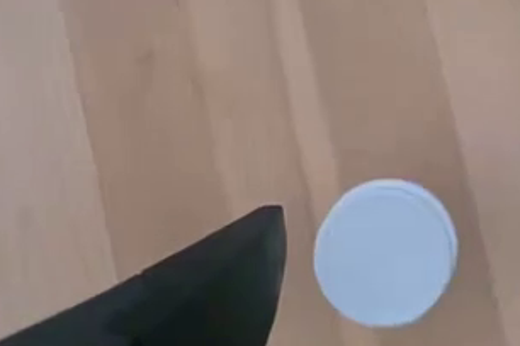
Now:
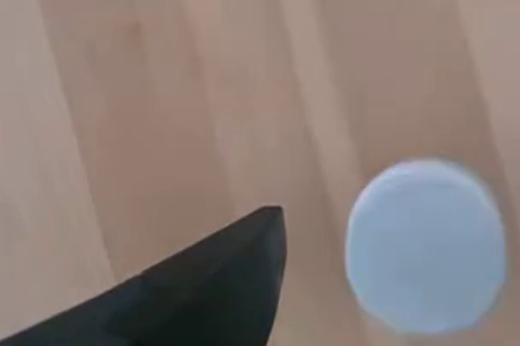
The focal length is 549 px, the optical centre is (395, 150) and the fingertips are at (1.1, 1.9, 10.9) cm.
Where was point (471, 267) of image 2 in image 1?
[421, 268]
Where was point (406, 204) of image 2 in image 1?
[367, 212]
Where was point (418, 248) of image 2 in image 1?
[377, 251]
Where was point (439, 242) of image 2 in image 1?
[394, 246]
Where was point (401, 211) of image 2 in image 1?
[363, 218]
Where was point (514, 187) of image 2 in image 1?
[481, 207]
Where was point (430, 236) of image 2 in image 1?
[387, 241]
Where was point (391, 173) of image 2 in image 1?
[360, 189]
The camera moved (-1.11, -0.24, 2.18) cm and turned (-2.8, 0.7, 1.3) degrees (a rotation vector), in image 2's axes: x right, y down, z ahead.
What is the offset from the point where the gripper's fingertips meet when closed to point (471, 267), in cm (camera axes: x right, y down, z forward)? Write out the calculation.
Match in image 1: (421, 268)
Lens distortion: small
Corrected for the turn = (421, 268) rotated by (2.8, -0.7, -1.3) degrees = (416, 240)
Disparity in x = 416 - 471 = -55 px
Pixels from centre = 416 - 395 = 21 px
Depth = (focal length * move right - pixels from centre * move ahead) / disparity = (549 * (-1.11) - 21 * 2.18) / (-55) = (-609.39 - 45.78) / (-55) = -655.17 / (-55) = 11.9 cm
Right of the camera = (x - centre x) * depth / focal length = (471 - 395) * 11.9 / 549 = 1.6 cm
Down from the camera = (y - centre y) * depth / focal length = (267 - 150) * 11.9 / 549 = 2.5 cm
From the fingertips = (right, down, depth) - fingertips = (1.6, 2.5, 11.9) - (1.1, 1.9, 10.9) = (0.5, 0.6, 1.0) cm
Between the fingers? maybe
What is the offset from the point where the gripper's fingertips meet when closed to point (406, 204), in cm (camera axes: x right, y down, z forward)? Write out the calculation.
Match in image 1: (367, 212)
Lens distortion: small
Corrected for the turn = (367, 212) rotated by (2.8, -0.7, -1.3) degrees = (362, 186)
Disparity in x = 362 - 406 = -44 px
Pixels from centre = 362 - 395 = -33 px
Depth = (focal length * move right - pixels from centre * move ahead) / disparity = (549 * (-1.11) - (-33) * 2.18) / (-44) = (-609.39 - (-71.94)) / (-44) = -537.45 / (-44) = 12.2 cm
Right of the camera = (x - centre x) * depth / focal length = (406 - 395) * 12.2 / 549 = 0.2 cm
Down from the camera = (y - centre y) * depth / focal length = (204 - 150) * 12.2 / 549 = 1.2 cm
From the fingertips = (right, down, depth) - fingertips = (0.2, 1.2, 12.2) - (1.1, 1.9, 10.9) = (-0.9, -0.7, 1.3) cm
Between the fingers? maybe
